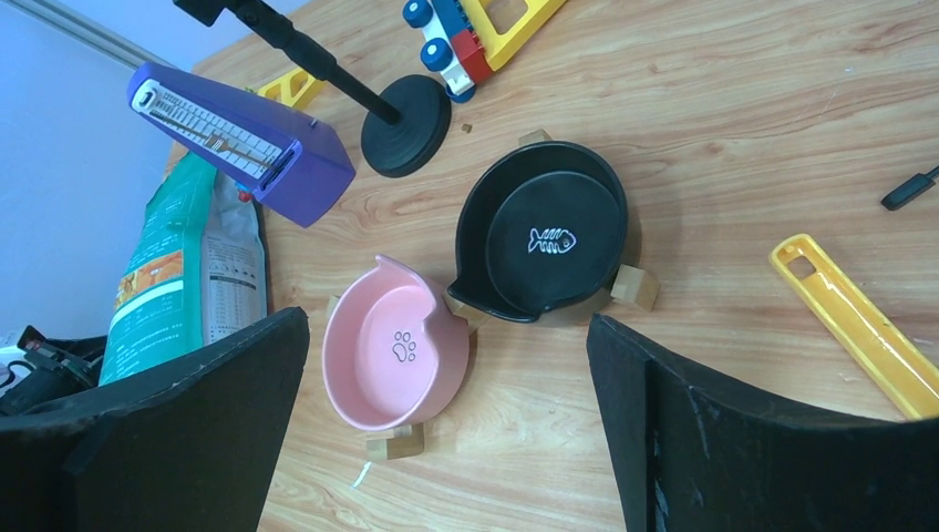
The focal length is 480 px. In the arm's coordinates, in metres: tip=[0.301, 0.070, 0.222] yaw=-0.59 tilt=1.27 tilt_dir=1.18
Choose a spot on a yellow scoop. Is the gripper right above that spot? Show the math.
Yellow scoop: pixel (905, 374)
Where the gripper would land: (626, 377)
Offset right in the picture ≈ 0.138 m
Offset up in the picture ≈ -0.008 m
Picture right, in the arm's axes = (cos(yaw), sin(yaw)) = (cos(-0.59), sin(-0.59)) = (0.831, -0.556)
Picture up, in the arm's axes = (-sin(yaw), cos(yaw)) = (0.556, 0.831)
Move = offset right * picture right + offset up * picture up = 0.138 * (0.831, -0.556) + (-0.008) * (0.556, 0.831) = (0.110, -0.083) m
New position = tip + move = (0.301, 0.070) + (0.110, -0.083) = (0.411, -0.013) m
Length of the move = sqrt(0.110^2 + (-0.083)^2) = 0.138 m
Lined up (within 0.02 m)? 0.138 >= 0.02, so no
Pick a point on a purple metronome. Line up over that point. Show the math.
Purple metronome: pixel (268, 144)
Where the gripper would land: (626, 377)
Offset right in the picture ≈ -0.298 m
Offset up in the picture ≈ 0.234 m
Picture right, in the arm's axes = (cos(yaw), sin(yaw)) = (cos(-0.59), sin(-0.59)) = (0.831, -0.556)
Picture up, in the arm's axes = (-sin(yaw), cos(yaw)) = (0.556, 0.831)
Move = offset right * picture right + offset up * picture up = -0.298 * (0.831, -0.556) + 0.234 * (0.556, 0.831) = (-0.118, 0.360) m
New position = tip + move = (0.301, 0.070) + (-0.118, 0.360) = (0.183, 0.430) m
Length of the move = sqrt((-0.118)^2 + 0.360^2) = 0.379 m
Lined up before the move (within 0.02 m)? 0.379 >= 0.02, so no
